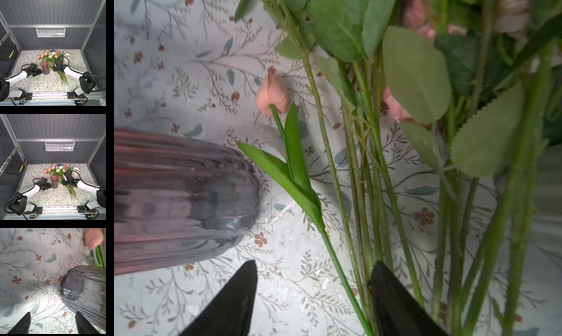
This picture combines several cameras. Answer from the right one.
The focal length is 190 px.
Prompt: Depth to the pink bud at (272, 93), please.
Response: 6.8 inches.

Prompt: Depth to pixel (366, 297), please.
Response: 6.4 inches.

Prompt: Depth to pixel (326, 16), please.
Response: 5.3 inches.

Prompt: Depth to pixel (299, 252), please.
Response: 7.4 inches.

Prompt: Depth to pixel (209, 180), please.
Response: 4.9 inches.

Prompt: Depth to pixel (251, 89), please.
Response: 8.4 inches.

